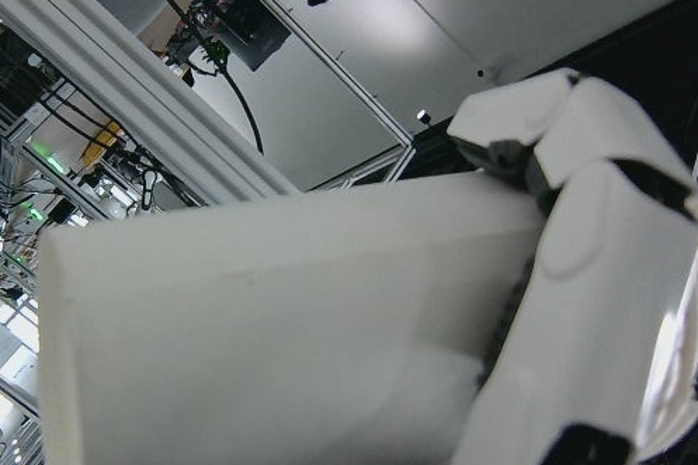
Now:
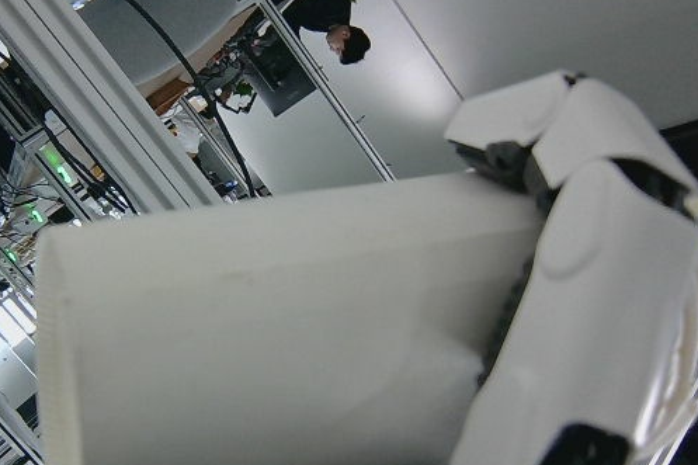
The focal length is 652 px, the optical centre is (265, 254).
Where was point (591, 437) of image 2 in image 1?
on the gripper
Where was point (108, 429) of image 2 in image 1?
moved
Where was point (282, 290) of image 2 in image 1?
moved
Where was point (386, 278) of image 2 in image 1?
moved
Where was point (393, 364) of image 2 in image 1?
moved
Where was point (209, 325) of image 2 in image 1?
moved
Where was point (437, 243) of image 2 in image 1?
moved
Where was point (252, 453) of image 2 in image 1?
moved
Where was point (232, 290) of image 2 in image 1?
moved
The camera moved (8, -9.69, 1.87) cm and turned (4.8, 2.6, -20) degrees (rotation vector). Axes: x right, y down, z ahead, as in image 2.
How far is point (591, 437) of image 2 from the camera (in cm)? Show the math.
In image 1: it moves with the camera, so can't triangulate
Depth by eye ≈ 8.5 cm
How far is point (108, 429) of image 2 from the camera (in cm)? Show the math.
In image 1: it moved, so can't triangulate
Depth by eye ≈ 9.1 cm
